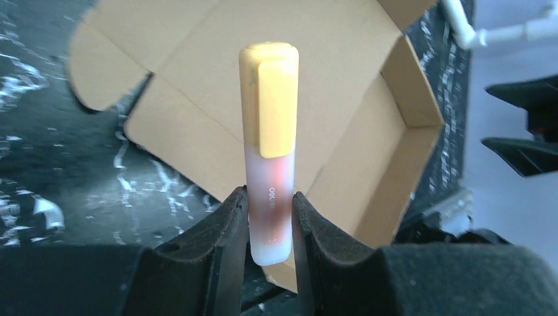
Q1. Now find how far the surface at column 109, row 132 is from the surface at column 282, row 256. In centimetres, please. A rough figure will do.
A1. About 17 centimetres

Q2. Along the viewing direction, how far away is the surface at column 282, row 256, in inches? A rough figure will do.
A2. About 6 inches

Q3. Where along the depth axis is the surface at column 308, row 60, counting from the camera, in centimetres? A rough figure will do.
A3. About 30 centimetres

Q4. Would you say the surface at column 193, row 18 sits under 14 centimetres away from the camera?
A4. No

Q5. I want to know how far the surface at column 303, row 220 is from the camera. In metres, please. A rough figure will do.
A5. About 0.10 metres

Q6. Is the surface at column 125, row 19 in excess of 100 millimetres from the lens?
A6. Yes

